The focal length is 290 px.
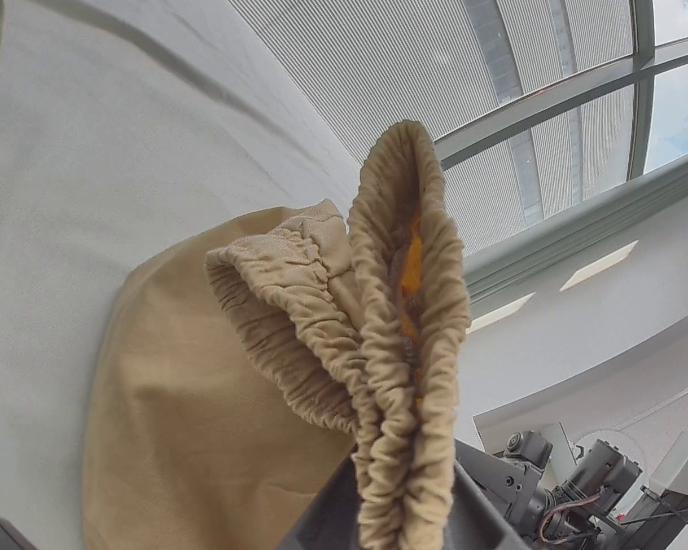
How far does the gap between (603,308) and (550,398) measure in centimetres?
75.3

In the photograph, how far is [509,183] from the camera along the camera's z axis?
137.0cm

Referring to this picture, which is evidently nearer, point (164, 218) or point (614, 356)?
point (164, 218)

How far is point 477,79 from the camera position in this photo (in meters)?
1.061

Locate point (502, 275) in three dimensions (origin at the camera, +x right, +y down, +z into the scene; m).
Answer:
(1.018, -0.004, 1.710)

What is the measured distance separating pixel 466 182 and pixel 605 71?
3.134ft

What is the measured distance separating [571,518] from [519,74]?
1.550 meters

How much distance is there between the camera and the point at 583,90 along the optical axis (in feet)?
3.110

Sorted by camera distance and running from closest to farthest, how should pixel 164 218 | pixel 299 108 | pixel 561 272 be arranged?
pixel 164 218 → pixel 299 108 → pixel 561 272

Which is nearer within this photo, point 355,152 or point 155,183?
point 155,183

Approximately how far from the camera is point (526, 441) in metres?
0.204

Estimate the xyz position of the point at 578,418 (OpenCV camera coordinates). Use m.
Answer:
(1.783, 1.125, 1.651)

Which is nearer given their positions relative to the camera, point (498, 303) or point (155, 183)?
point (155, 183)

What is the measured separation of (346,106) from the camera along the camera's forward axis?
3.726 ft

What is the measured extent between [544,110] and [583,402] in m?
2.119

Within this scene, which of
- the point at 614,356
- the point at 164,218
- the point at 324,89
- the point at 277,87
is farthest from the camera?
the point at 614,356

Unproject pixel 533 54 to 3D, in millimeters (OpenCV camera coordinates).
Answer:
(799, -1016, 951)

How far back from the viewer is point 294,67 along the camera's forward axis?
0.986 m

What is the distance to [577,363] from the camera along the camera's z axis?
139.2 cm

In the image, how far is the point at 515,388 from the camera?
155.3cm

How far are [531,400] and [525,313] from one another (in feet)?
2.004

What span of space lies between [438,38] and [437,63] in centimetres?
10.6

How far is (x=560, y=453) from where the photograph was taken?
1.395 m
